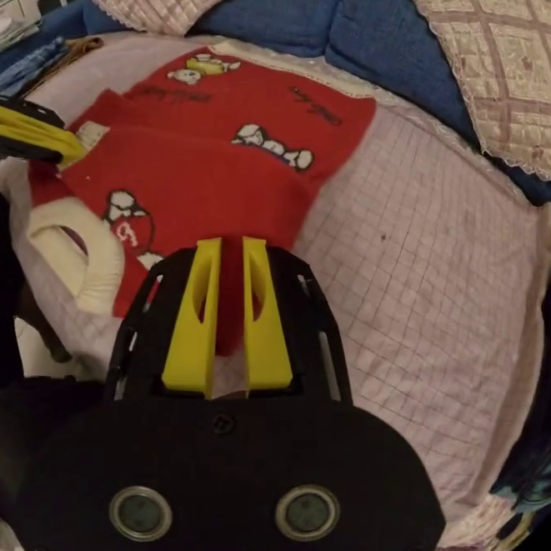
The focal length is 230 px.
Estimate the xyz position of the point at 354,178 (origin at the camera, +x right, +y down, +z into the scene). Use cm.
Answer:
(11.2, -12.8, 29.4)

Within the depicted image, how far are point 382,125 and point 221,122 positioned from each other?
0.29 meters

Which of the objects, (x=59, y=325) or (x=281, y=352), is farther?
(x=59, y=325)

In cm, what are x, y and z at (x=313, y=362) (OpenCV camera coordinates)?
(1.2, 2.7, 7.0)

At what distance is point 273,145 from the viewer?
28.1 cm

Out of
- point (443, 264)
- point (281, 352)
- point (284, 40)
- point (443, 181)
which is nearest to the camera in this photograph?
point (281, 352)

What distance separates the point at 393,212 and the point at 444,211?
0.10 meters

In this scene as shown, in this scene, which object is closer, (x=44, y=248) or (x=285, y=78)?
(x=44, y=248)

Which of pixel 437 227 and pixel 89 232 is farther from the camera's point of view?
pixel 437 227

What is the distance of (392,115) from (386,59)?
0.442ft

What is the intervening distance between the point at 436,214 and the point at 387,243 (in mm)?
115

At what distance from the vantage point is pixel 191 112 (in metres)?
0.29

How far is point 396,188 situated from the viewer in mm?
300

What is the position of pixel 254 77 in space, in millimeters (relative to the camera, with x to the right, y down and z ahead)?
(-27, -365, 335)

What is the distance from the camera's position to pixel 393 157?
1.049ft

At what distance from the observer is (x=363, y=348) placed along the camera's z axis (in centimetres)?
22.8

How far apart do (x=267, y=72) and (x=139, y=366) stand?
50.8 cm

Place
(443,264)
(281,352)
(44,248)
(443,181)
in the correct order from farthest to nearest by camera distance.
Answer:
1. (443,181)
2. (443,264)
3. (44,248)
4. (281,352)

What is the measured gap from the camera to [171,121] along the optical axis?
27.9 centimetres

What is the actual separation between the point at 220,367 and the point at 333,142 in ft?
1.04

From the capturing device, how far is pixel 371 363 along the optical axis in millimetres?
224

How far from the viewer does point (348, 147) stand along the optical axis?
0.29m

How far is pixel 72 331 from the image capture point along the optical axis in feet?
0.66
